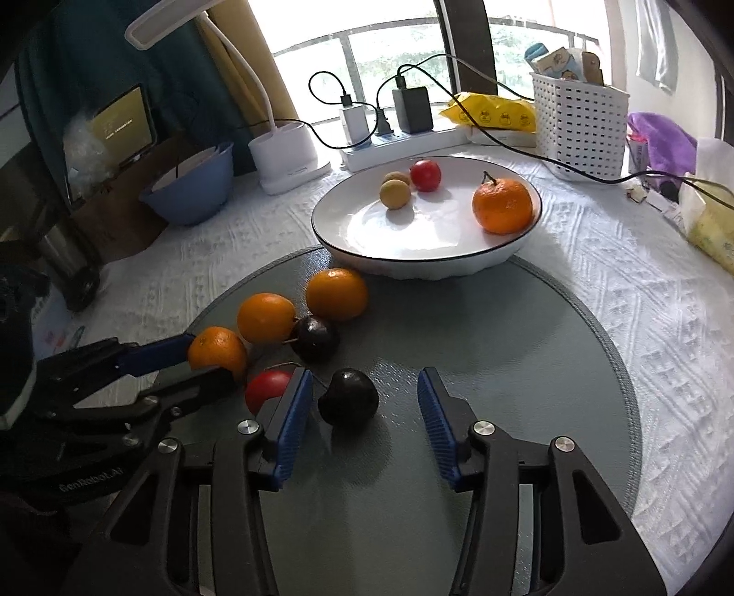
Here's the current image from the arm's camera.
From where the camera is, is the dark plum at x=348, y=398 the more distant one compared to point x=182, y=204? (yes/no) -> No
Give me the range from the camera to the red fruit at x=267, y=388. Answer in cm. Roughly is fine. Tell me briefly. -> Along the camera's viewing axis, the red fruit at x=267, y=388 is 12 cm out.
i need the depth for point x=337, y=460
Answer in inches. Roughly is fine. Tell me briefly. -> Point x=337, y=460 sits 5 in from the camera.
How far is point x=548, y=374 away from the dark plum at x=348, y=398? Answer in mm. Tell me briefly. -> The segment joining point x=548, y=374 and the dark plum at x=348, y=398 has a length of 99 mm.
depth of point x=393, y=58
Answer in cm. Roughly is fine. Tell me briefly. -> Point x=393, y=58 appears at a camera distance of 131 cm.
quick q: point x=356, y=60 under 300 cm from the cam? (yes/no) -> Yes
